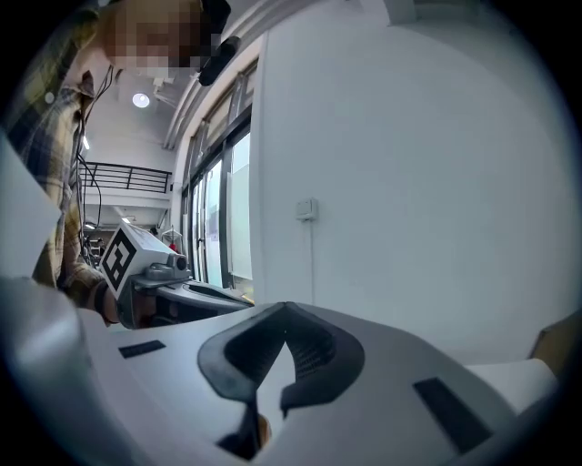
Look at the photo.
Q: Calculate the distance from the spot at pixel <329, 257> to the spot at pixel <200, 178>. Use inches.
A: 113.1
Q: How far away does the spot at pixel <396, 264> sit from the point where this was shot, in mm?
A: 371
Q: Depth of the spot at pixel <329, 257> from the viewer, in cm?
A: 51.8
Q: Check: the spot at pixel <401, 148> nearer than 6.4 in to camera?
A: No
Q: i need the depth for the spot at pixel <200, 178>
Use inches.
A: 91.8
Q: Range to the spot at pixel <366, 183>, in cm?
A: 43.2
